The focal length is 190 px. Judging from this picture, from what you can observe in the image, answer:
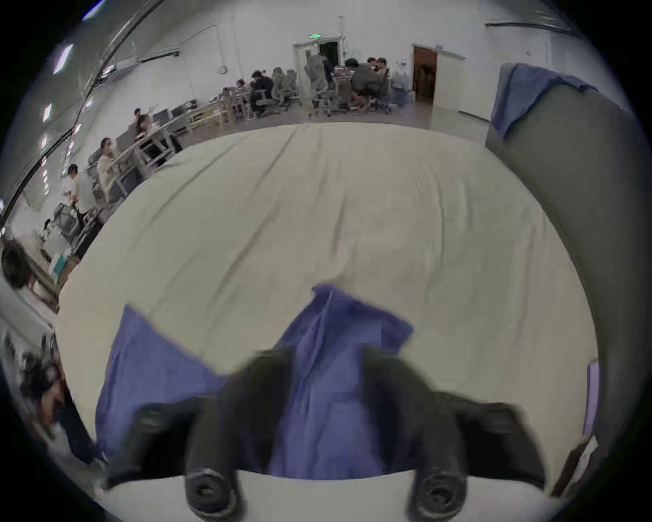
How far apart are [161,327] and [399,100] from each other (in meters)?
5.908

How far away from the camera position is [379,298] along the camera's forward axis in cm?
24.0

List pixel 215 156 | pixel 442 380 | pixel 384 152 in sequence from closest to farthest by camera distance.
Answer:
pixel 442 380
pixel 384 152
pixel 215 156

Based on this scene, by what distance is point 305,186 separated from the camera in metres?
0.413

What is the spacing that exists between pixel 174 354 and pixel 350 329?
0.188 metres

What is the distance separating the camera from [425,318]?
0.216 metres

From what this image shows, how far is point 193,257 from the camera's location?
0.316 m

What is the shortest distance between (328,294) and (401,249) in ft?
0.444

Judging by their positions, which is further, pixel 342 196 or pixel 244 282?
pixel 342 196

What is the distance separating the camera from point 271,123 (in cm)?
292.3

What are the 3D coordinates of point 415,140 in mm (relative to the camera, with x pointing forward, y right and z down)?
(584, 337, -452)

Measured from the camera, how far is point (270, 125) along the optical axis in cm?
281.4

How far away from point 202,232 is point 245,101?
5.015m

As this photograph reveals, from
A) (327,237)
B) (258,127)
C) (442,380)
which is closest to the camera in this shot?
(442,380)

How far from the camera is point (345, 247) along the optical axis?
0.297m

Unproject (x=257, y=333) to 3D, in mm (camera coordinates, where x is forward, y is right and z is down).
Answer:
(224, -86, 92)

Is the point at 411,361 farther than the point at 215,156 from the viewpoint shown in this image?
No

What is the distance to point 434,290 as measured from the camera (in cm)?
23.8

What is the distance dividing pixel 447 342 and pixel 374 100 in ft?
13.828

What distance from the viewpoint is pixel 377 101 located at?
9.308ft

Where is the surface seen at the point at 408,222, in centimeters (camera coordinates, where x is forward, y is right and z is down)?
(31.9, 14.7, -6.9)

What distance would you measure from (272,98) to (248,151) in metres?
4.123

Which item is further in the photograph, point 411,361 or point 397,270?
point 397,270
